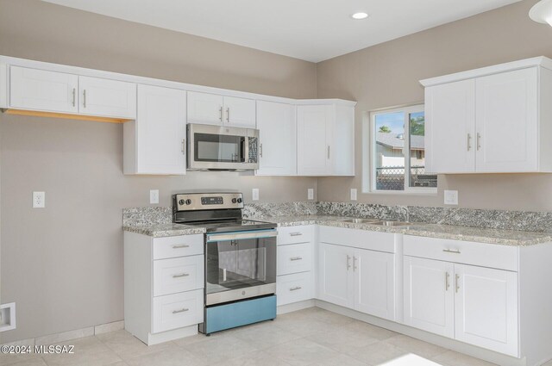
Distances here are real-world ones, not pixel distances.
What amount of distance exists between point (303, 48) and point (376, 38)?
0.75 metres

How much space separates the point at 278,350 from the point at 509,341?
1.52m

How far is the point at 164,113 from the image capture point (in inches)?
139

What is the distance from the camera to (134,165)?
3.45 meters

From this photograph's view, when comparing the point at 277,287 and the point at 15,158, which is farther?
the point at 277,287

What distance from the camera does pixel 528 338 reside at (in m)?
2.80

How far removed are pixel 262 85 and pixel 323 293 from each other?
7.11ft

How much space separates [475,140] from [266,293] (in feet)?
6.78

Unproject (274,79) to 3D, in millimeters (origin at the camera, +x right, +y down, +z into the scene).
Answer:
(-14, -1095, 4668)

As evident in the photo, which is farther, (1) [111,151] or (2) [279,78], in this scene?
(2) [279,78]

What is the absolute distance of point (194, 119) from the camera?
12.1 ft

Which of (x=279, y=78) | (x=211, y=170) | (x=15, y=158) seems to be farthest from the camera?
(x=279, y=78)

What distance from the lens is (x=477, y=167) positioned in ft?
10.6

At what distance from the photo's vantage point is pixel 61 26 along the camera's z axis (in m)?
3.36

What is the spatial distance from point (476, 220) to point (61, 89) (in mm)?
3265

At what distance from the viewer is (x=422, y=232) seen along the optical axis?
3.28m

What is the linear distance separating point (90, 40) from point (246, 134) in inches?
57.6

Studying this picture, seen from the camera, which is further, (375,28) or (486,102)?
(375,28)

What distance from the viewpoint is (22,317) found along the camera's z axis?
3.20m

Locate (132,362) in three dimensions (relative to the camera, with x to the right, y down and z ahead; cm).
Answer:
(-97, 121, 297)

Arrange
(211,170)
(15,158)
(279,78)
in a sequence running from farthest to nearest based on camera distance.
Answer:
(279,78) > (211,170) > (15,158)

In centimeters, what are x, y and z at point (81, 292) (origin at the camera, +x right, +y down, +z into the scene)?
(-153, 86, 347)

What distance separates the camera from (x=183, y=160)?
3.64 metres
